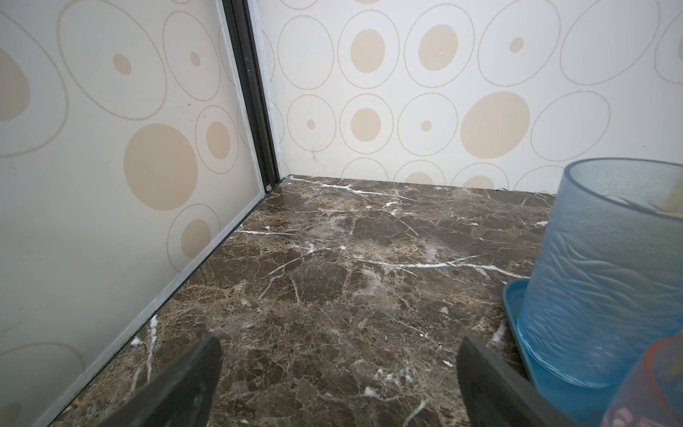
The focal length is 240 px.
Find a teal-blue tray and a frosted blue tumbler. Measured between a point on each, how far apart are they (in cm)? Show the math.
Teal-blue tray: pixel (582, 402), depth ≈ 17.1 cm
Frosted blue tumbler: pixel (603, 298), depth ≈ 15.6 cm
Offset in the image plane ≈ 7.5 cm
Depth offset = 17.1 - 15.6 = 1.5 cm
Total distance = √(offset in the image plane² + depth offset²) = √(7.5² + 1.5²) = 7.6 cm
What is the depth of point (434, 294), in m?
0.256
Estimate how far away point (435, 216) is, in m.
0.373
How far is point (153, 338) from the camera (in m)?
0.229
